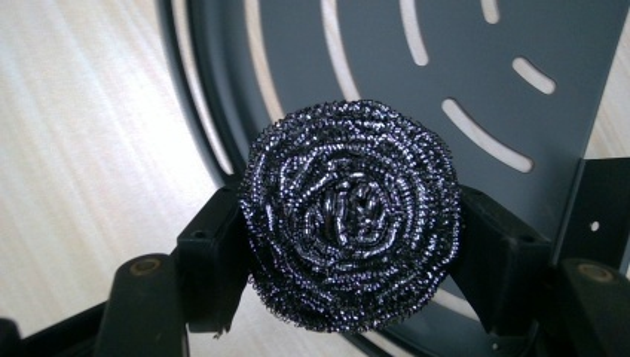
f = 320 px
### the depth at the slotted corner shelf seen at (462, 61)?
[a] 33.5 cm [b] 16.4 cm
b

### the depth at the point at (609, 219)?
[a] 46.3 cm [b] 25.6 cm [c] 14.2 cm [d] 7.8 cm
c

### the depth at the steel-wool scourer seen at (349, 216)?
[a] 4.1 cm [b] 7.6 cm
b

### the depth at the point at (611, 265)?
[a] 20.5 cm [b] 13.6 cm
b

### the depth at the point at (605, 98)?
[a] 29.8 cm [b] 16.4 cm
b

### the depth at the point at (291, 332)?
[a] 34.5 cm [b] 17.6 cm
b

